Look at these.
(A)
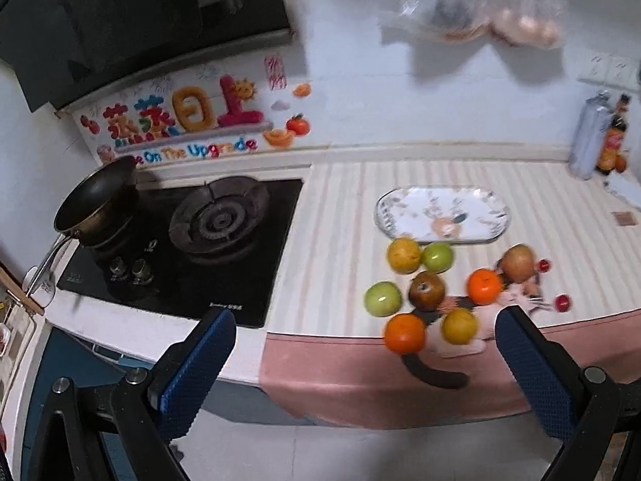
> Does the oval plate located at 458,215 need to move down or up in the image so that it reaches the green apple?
down
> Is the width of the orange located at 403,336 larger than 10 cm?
no
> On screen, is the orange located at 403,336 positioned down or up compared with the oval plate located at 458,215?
down
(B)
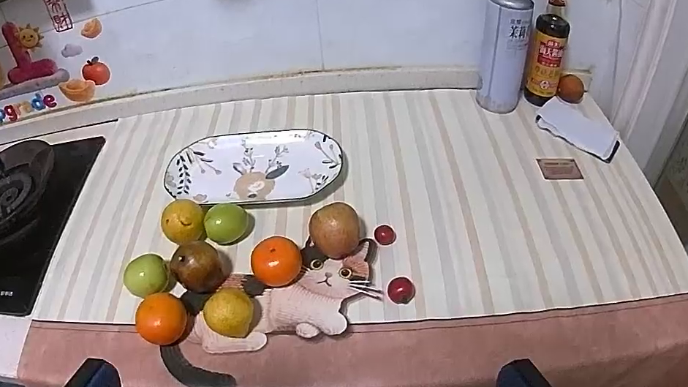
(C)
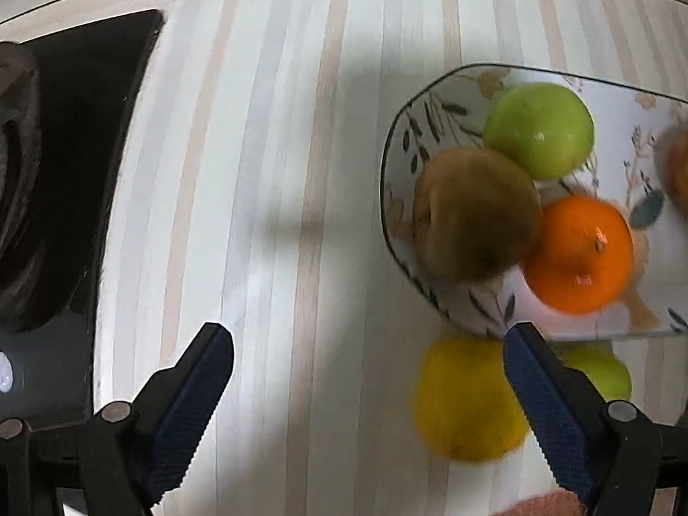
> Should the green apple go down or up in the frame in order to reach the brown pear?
down
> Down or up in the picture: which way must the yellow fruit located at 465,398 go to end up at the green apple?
up
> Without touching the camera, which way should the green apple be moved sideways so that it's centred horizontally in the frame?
left
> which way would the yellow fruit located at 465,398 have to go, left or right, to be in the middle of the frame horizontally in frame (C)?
left
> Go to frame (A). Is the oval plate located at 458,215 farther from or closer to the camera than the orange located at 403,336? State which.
farther
